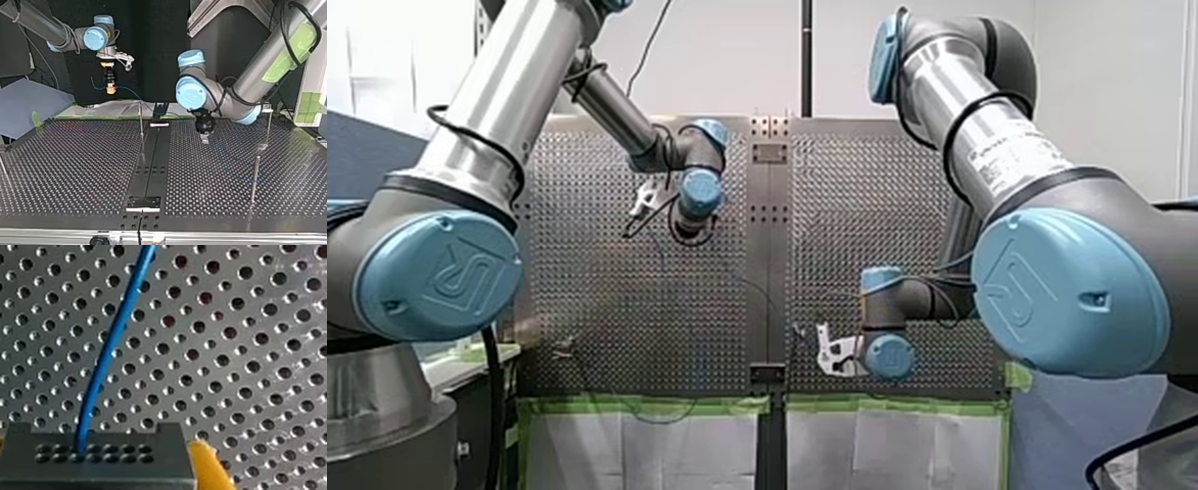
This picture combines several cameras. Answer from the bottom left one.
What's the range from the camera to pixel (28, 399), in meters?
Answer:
Roughly 0.403 meters.
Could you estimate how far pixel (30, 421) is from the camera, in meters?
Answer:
Roughly 0.411 meters.
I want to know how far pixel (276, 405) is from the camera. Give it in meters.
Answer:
Roughly 0.386 meters.
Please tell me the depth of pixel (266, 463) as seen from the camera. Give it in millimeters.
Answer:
Roughly 406 millimeters.
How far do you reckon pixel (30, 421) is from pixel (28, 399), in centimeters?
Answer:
Roughly 1.9 centimeters.
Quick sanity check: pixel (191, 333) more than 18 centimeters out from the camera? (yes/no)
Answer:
Yes.
